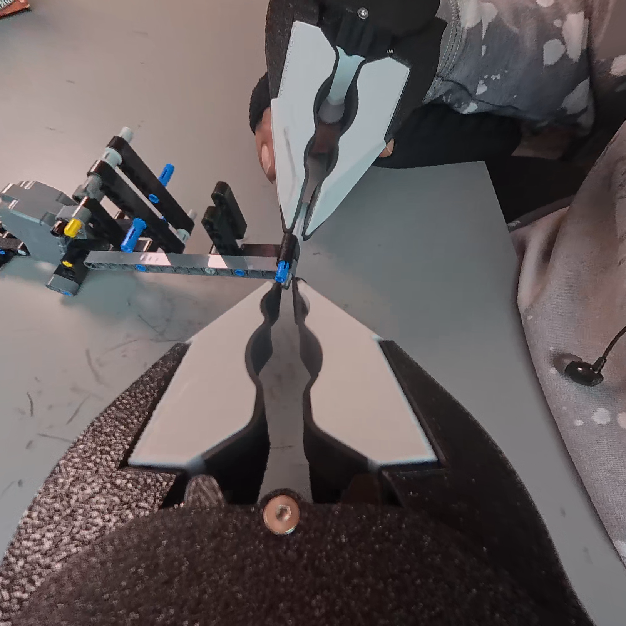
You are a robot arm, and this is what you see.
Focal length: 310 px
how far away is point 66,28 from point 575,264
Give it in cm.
roughly 54.0 cm
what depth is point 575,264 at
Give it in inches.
Depth: 8.2 in.
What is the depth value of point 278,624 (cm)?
It's 4.0 cm away.
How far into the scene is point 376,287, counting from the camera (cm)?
Close to 21.8 cm.
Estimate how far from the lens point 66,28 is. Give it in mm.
Its depth is about 331 mm.
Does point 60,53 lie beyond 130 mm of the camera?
Yes.
